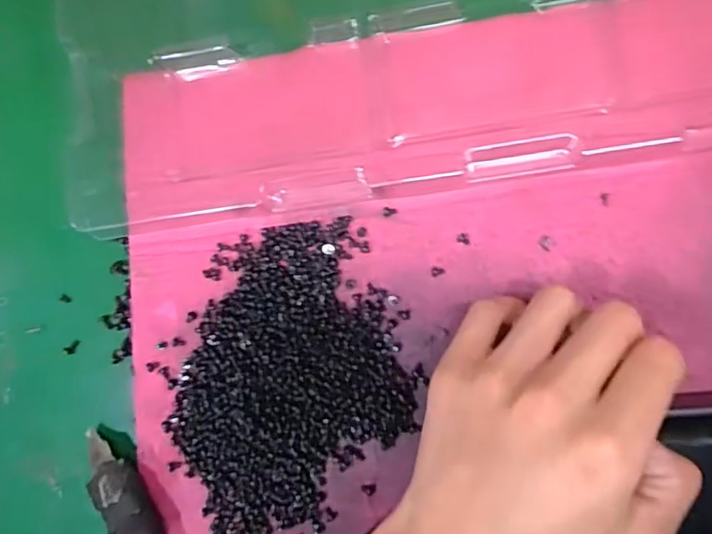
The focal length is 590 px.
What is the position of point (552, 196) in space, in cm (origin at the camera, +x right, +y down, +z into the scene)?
(9.6, -3.5, 28.5)

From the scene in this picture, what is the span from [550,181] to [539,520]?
15.5 cm

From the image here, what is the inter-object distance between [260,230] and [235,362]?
68 mm

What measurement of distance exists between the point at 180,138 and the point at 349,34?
4.24 inches

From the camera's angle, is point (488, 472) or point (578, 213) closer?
point (488, 472)

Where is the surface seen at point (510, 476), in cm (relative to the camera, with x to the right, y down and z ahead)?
(5.3, 7.1, 20.5)

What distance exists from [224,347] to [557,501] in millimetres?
173

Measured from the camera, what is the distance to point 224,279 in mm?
314

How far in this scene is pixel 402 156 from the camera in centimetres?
29.6

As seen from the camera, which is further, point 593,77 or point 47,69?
point 47,69

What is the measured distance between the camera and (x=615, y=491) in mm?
193

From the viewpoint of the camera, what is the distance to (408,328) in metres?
0.297

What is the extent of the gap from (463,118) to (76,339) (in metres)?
0.245

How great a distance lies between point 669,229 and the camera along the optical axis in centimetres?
27.7

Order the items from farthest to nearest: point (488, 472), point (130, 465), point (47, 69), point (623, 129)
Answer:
1. point (47, 69)
2. point (130, 465)
3. point (623, 129)
4. point (488, 472)

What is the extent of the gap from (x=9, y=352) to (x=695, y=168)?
0.374m

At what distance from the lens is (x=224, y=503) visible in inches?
12.13

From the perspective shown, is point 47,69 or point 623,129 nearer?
point 623,129

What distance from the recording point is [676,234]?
277 mm

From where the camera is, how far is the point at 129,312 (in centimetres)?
32.6

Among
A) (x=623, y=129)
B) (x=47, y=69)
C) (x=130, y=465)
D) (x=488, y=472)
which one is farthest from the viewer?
(x=47, y=69)

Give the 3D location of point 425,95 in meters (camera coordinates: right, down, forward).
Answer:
(0.036, -0.089, 0.299)

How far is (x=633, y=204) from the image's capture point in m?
0.279
